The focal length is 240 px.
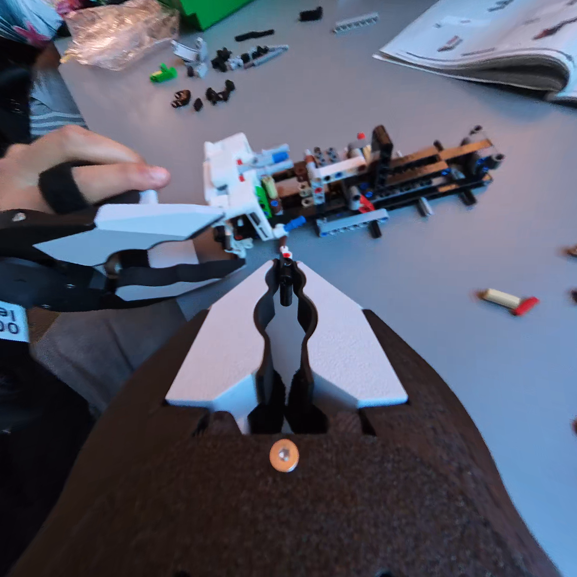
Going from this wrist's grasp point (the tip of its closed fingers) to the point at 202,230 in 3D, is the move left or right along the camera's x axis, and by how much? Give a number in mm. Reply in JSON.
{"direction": "left", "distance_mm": 51}

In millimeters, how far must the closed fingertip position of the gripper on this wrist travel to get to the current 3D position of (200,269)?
76

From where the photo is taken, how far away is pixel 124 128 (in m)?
0.34

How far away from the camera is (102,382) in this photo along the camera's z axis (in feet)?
1.19

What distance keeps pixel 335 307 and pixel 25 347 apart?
0.673 feet

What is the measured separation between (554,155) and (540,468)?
0.714ft

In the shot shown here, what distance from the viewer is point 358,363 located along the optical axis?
0.242ft

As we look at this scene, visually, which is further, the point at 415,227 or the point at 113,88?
the point at 113,88

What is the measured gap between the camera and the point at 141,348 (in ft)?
1.34

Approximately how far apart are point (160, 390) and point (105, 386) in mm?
397

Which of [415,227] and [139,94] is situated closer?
[415,227]

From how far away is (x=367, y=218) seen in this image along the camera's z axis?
18.6cm

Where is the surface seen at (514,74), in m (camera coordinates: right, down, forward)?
(0.199, -0.188, 0.213)

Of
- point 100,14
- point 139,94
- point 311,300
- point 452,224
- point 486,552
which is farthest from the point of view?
point 100,14

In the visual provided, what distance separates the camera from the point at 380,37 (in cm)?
29.9

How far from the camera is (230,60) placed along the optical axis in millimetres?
340

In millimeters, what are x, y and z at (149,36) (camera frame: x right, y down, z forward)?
(-243, -440, 423)

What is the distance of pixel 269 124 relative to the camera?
278 mm

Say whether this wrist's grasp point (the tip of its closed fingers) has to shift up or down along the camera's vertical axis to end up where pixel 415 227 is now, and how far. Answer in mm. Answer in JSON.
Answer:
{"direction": "up", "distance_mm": 32}

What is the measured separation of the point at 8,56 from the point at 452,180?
1.15 m

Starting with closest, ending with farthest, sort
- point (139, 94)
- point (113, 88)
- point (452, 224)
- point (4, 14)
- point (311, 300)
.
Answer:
1. point (311, 300)
2. point (452, 224)
3. point (139, 94)
4. point (113, 88)
5. point (4, 14)

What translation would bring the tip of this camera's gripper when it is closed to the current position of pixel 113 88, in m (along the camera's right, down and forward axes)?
(-0.292, -0.319, 0.253)

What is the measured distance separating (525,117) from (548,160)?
5.2cm

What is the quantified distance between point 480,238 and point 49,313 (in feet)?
2.34

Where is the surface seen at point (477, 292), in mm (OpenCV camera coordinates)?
(124, 3, 160)

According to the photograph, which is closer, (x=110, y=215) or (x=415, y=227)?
(x=110, y=215)

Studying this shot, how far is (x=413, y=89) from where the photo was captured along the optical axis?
0.25 metres
